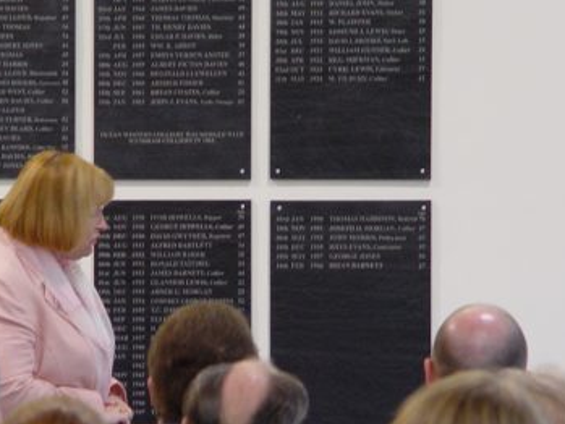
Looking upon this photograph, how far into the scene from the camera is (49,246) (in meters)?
8.12

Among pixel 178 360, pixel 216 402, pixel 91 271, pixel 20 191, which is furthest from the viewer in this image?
pixel 91 271

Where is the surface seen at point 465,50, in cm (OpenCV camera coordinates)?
(58, -51, 944)

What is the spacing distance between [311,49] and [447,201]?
647 millimetres

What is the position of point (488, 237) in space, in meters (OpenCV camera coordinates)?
(0.65, 0.08, 9.44)

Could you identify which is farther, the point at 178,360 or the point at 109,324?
the point at 109,324

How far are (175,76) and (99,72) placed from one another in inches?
9.7

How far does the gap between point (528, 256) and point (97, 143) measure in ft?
4.67

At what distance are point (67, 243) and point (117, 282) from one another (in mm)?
1555

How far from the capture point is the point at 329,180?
31.1 feet

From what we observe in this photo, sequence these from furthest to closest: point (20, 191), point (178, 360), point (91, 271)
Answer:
point (91, 271)
point (20, 191)
point (178, 360)

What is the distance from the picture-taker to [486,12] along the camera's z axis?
9.44 m

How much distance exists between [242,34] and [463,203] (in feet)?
2.91

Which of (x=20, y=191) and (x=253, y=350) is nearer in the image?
(x=253, y=350)

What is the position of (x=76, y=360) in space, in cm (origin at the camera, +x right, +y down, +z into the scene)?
(-56, 40, 810)

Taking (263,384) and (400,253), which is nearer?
(263,384)

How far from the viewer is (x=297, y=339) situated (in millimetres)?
9487

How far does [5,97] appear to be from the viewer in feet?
31.5

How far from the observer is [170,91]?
957 cm

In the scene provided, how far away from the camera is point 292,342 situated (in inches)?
373

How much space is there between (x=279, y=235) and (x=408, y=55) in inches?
27.6

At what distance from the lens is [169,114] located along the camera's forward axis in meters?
9.57

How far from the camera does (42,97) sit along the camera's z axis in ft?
31.5
